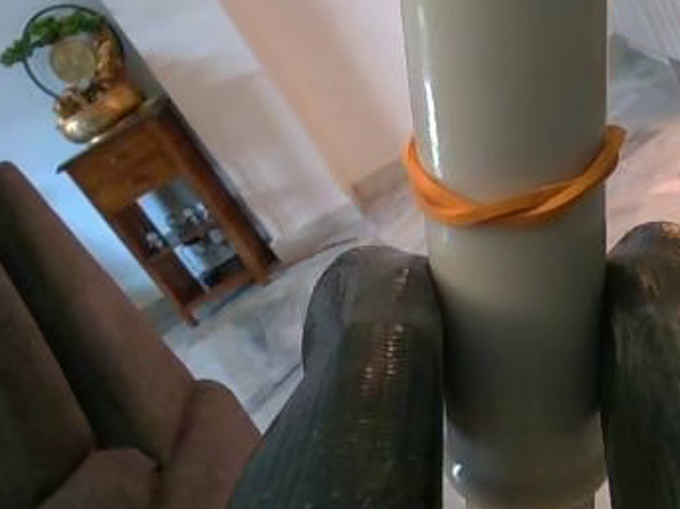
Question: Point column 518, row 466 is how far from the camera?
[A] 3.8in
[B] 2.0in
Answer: A

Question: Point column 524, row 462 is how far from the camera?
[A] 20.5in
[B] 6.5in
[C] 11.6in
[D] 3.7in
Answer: D

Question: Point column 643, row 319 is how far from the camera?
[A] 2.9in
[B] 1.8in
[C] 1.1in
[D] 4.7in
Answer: A

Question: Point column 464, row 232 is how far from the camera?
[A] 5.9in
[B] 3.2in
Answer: B

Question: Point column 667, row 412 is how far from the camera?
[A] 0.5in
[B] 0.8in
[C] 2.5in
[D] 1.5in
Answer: C

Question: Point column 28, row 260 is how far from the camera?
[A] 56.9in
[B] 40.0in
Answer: B

